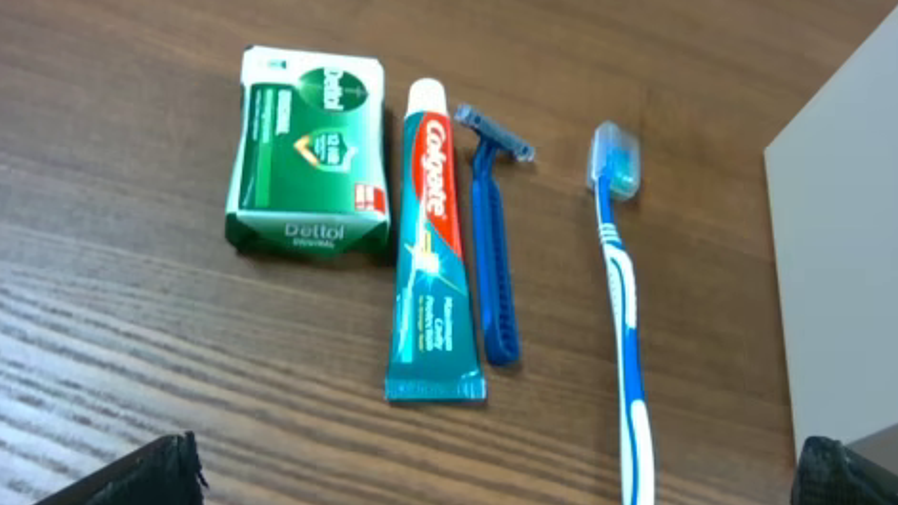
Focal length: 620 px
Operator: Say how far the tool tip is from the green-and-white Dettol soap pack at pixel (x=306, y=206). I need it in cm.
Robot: Distance is 14.4 cm.
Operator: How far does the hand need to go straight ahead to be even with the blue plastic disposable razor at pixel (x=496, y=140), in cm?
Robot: 20.0 cm or so.
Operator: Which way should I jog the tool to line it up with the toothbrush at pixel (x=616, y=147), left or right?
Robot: Hmm, right.
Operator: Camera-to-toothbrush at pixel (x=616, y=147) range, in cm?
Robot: Roughly 29.9 cm.
